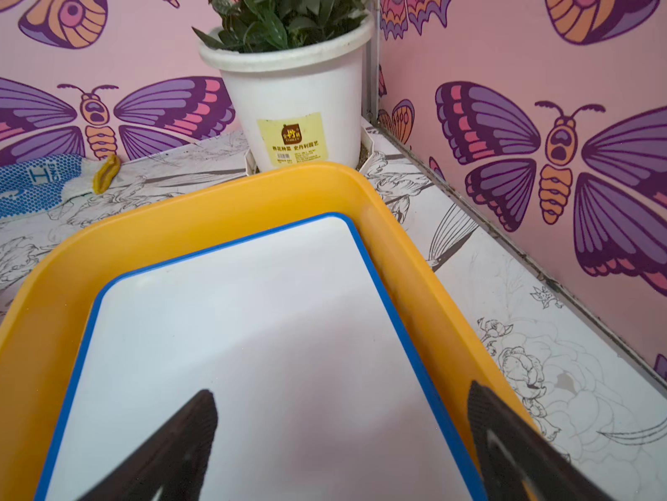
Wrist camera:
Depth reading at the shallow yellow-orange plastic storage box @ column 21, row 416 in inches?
6 inches
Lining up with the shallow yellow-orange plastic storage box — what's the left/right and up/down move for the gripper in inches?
left 7 inches, down 2 inches
